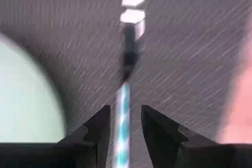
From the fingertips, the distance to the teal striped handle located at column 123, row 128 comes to 77 mm.
